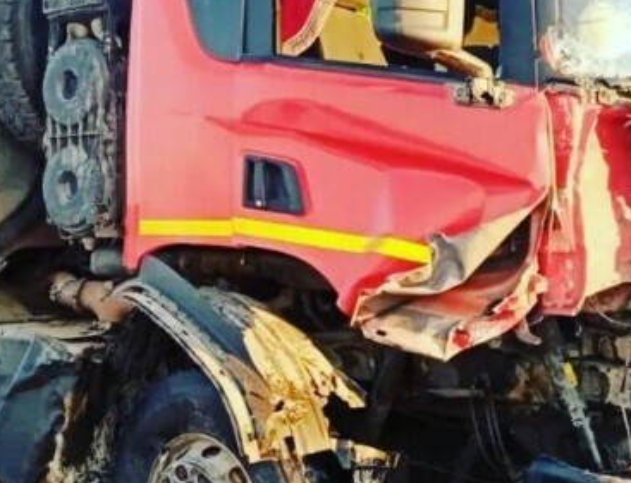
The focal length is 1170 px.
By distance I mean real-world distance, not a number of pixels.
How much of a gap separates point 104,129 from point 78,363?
90cm

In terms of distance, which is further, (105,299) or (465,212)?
(105,299)

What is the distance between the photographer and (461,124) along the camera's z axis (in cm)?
353

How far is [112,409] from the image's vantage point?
4324mm

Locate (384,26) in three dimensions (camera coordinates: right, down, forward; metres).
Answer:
(0.19, -0.61, 3.29)

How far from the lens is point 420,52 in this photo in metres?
3.34

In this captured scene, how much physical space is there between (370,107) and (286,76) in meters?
0.37

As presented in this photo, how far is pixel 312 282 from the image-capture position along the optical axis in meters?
3.97

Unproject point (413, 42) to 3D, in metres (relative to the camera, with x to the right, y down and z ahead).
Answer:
(0.27, -0.56, 3.29)

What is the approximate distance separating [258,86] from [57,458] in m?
1.55

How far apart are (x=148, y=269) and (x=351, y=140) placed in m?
0.95

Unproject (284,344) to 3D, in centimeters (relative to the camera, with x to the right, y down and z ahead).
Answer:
(-10, 33, 372)

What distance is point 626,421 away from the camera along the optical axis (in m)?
3.52

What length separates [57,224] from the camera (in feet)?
15.0

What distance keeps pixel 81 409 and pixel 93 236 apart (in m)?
0.69

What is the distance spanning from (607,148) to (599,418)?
2.63ft

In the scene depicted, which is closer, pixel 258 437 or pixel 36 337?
pixel 258 437

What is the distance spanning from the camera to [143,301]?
4.03 m

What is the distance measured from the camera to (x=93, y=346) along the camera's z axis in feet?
14.2

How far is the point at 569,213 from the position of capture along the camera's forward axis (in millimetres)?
3377
